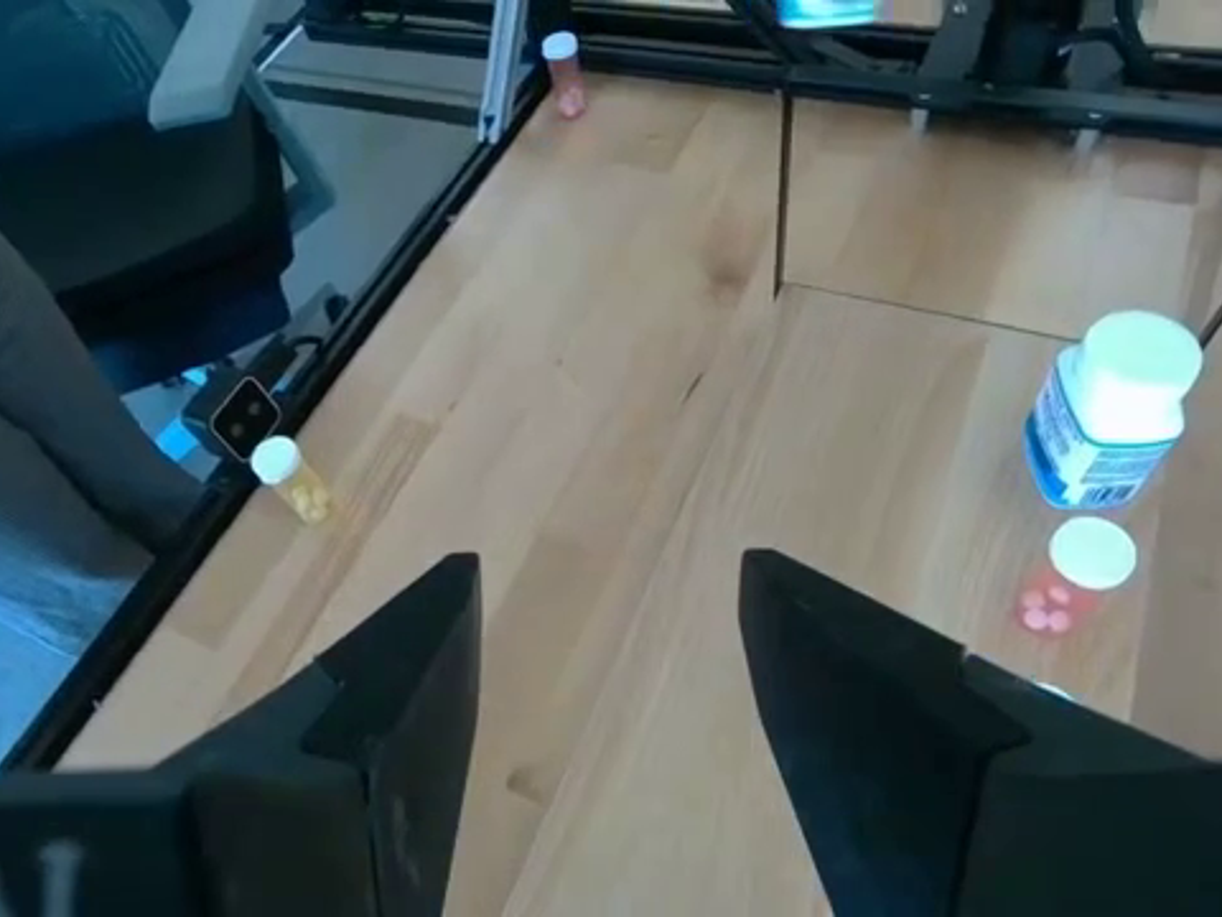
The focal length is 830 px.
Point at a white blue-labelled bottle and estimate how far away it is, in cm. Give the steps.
Location: (1103, 424)
Endpoints: (1063, 508), (1159, 316)
Size in pixels = √((1159 - 1063)² + (508 - 316)²) = 215 px
Actual size ≈ 9.0 cm
Distance = focal length · actual size / size in pixels = 830 · 9.0 / 215 = 34.7 cm
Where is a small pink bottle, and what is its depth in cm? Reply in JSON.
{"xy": [1088, 569], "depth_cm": 29.6}
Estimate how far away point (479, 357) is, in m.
0.553
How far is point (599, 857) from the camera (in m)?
0.332
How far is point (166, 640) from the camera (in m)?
0.481
